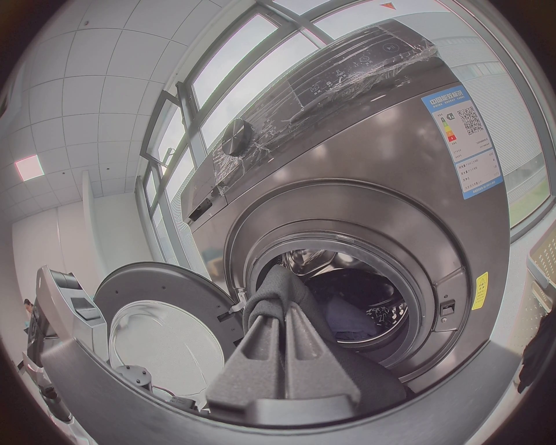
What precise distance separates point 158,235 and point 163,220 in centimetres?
69.6

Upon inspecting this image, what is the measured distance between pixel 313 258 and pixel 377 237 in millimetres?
396

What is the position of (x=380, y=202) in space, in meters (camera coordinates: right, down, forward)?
(0.110, -0.022, 0.142)

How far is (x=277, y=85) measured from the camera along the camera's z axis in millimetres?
163

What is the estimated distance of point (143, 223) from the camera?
8.589ft

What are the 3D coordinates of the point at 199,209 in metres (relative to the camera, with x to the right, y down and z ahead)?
(-0.181, -0.029, 0.319)

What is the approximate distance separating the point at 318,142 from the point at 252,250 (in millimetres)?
207

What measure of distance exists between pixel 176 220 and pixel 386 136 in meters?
2.71

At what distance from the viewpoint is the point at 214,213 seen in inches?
11.51

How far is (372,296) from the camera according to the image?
441mm

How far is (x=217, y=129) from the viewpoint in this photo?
1308 mm

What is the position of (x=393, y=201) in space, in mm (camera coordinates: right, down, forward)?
(120, -22, 134)

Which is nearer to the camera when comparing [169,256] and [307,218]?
[307,218]

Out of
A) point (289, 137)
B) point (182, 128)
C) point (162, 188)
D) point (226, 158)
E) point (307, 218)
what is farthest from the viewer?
point (162, 188)

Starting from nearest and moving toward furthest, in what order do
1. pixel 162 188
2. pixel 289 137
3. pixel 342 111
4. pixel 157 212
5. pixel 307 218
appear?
1. pixel 342 111
2. pixel 289 137
3. pixel 307 218
4. pixel 162 188
5. pixel 157 212

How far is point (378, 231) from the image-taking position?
15.3 centimetres

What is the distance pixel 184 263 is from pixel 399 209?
8.752 feet

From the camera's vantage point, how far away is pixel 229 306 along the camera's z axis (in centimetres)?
30.6

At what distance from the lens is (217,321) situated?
284mm

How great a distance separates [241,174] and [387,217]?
205 millimetres

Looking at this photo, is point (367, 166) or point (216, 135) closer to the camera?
point (367, 166)

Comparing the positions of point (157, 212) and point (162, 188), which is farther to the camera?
point (157, 212)

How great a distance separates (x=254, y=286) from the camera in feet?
0.94
